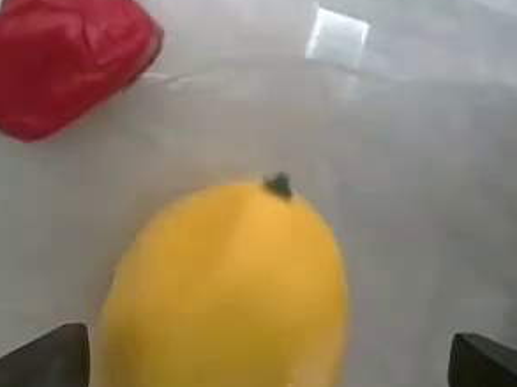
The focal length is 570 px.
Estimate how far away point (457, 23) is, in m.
0.135
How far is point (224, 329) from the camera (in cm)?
10.6
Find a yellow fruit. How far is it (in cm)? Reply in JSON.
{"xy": [223, 329], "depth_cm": 10.6}
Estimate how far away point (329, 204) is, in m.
0.143
